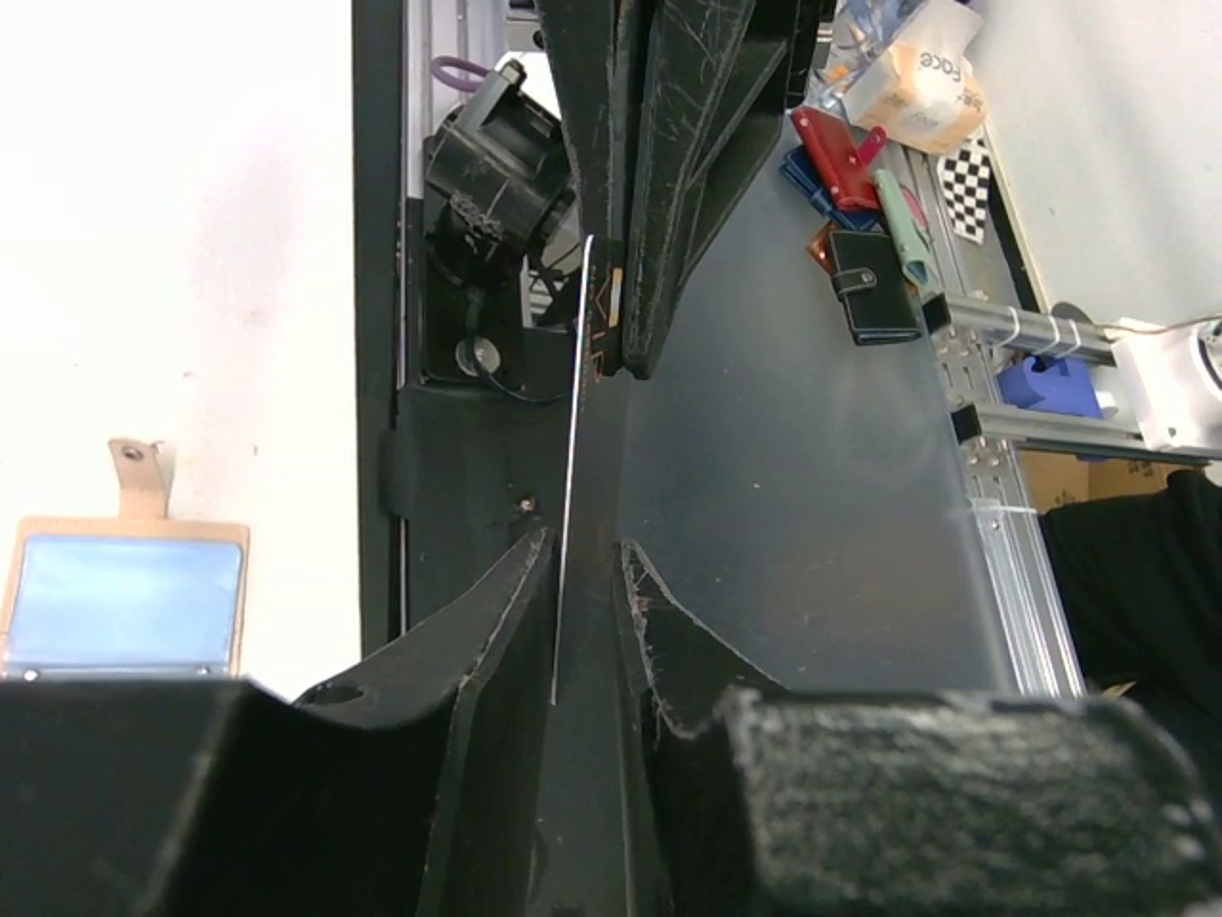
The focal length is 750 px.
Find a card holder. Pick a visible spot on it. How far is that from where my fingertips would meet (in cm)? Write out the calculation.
Where the fingertips would meet: pixel (581, 553), depth ≈ 14.9 cm
Card holder: pixel (867, 277), depth ≈ 67.2 cm
Ahead = object depth − fingertip depth = 67.2 − 14.9 = 52.3 cm
Right of the fingertips ≈ 23.9 cm
Down from the fingertips ≈ -18.7 cm
Distance = √(ahead² + right² + down²) = √(52.3² + 23.9² + (-18.7)²) = 60.5 cm
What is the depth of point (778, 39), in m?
0.160
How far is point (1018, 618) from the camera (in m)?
0.657
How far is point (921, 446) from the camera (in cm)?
67.7
